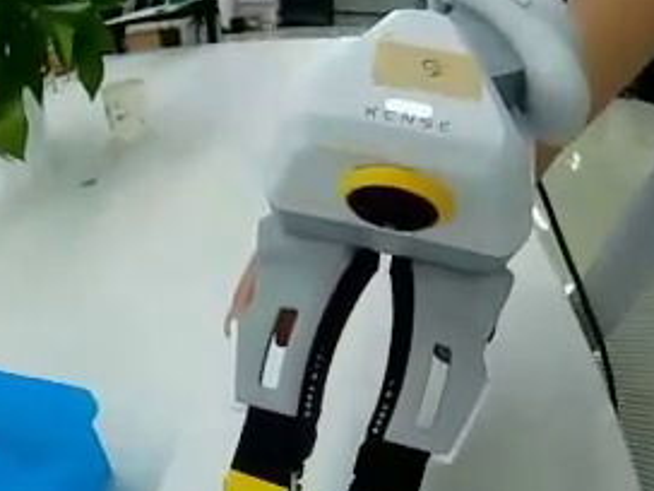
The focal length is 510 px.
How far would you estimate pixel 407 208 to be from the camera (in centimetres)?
11.9

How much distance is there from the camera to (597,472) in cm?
22.0

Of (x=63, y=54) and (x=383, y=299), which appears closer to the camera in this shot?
(x=383, y=299)

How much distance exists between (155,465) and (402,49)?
0.733ft

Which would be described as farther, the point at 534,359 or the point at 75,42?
the point at 75,42

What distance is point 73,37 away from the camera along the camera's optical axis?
459mm

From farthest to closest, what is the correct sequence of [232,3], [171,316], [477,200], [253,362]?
[232,3] → [171,316] → [253,362] → [477,200]

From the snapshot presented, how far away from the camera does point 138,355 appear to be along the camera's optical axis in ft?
1.001

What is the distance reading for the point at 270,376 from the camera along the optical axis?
0.157 m

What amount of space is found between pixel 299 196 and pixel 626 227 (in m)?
0.291

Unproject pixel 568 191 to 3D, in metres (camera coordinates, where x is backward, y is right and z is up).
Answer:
(-2.597, 1.349, 0.315)

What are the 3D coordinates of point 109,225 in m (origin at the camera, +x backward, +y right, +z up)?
(-0.461, -0.210, 0.022)

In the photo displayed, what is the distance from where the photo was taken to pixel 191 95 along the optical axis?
36.30 inches

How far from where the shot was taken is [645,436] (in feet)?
0.839

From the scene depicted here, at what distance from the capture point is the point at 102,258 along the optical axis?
408 millimetres

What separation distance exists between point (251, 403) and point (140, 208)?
1.266 ft

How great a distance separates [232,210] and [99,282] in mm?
152

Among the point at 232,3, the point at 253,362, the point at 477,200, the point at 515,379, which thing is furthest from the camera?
the point at 232,3

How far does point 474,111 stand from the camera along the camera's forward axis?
10.7 cm

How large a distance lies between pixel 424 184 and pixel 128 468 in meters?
0.213

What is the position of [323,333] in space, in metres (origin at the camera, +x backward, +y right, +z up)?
(-0.162, -0.001, -0.028)

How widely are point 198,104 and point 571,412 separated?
780 mm

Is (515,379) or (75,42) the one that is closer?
(515,379)
